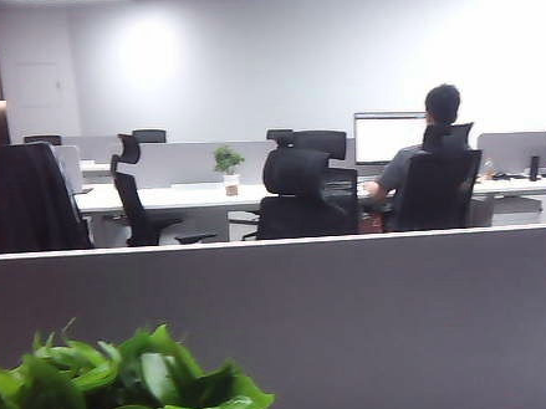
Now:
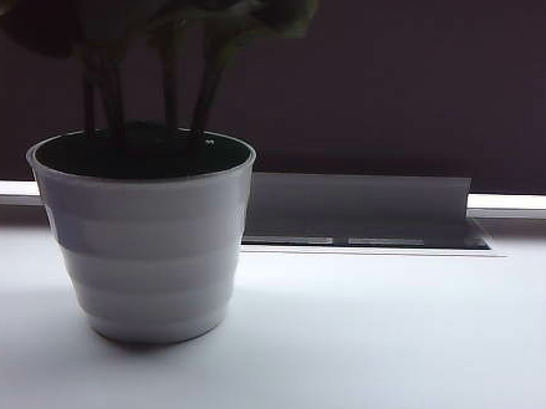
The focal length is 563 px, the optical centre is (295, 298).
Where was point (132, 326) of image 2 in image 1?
out of view
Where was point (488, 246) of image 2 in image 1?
out of view
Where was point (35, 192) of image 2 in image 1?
out of view
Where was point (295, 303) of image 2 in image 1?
out of view
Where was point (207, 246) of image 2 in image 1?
out of view
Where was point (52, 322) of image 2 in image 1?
out of view
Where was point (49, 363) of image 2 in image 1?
out of view
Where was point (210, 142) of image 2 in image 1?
out of view
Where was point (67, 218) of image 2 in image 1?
out of view
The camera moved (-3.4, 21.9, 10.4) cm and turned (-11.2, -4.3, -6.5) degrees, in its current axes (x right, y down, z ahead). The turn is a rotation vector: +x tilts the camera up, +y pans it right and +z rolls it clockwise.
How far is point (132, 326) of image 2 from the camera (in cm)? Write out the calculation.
Match in image 1: out of view, so can't triangulate
Depth by eye ≈ 42.7 cm
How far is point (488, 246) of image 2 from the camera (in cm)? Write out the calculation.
Match in image 1: out of view, so can't triangulate
Depth by eye ≈ 63.7 cm
